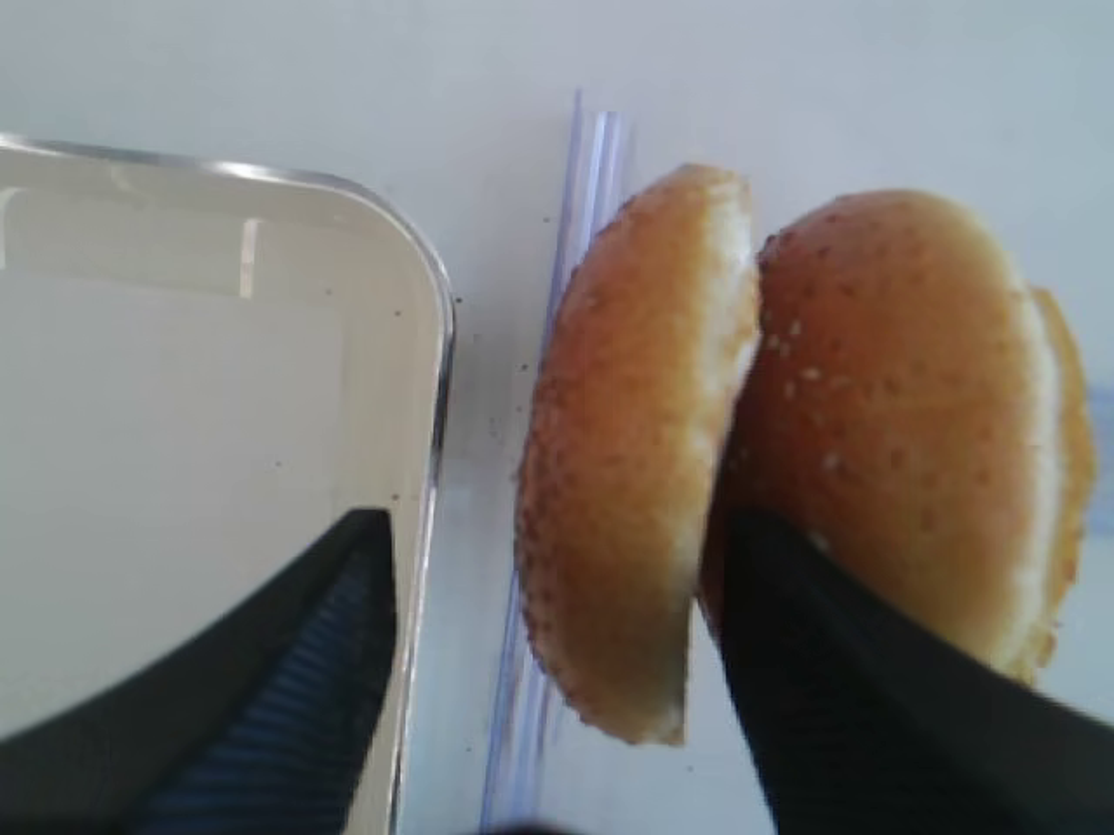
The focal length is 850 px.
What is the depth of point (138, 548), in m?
0.207
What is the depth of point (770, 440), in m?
0.120
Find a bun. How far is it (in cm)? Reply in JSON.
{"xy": [655, 329], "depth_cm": 10.2}
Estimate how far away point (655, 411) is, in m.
0.099
